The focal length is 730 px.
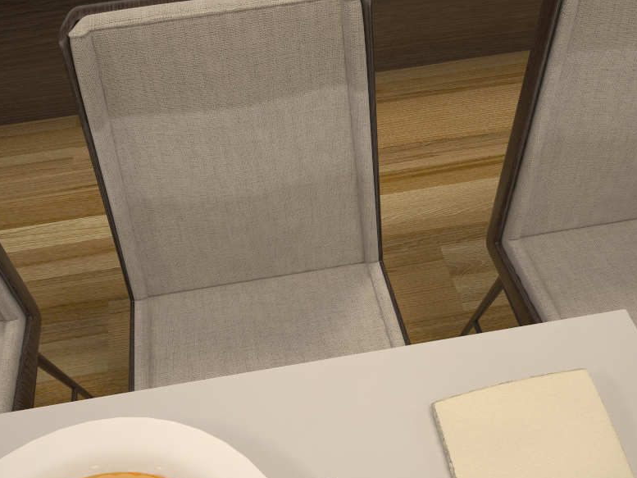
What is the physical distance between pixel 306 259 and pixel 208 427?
0.51 m

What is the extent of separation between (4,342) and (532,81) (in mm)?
837

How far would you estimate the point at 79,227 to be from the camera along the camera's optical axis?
1.85m

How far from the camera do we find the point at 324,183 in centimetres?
103

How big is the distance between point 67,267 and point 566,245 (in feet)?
3.85

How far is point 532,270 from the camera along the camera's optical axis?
3.65 feet

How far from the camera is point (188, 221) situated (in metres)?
1.03

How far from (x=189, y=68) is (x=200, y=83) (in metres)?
0.02

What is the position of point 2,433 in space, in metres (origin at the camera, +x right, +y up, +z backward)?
(-0.28, -0.17, -0.65)

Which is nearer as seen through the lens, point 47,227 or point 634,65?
point 634,65

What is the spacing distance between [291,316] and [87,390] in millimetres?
673

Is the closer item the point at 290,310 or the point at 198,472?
the point at 198,472

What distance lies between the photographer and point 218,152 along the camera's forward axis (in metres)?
0.95

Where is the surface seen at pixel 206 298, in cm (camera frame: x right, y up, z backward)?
(-17, -9, -112)

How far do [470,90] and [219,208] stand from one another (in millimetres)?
1348

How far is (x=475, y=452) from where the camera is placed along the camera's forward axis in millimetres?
609

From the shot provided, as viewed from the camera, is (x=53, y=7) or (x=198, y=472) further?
(x=53, y=7)

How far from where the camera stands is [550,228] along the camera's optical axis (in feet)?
3.85

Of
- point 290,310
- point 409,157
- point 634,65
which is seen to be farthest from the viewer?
point 409,157

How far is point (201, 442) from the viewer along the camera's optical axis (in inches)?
23.7

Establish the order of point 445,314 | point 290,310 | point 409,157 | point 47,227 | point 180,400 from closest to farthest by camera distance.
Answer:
point 180,400, point 290,310, point 445,314, point 47,227, point 409,157

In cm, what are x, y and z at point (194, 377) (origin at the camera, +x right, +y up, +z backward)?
(-17, -19, -101)

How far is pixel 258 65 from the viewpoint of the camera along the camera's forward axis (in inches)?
34.7
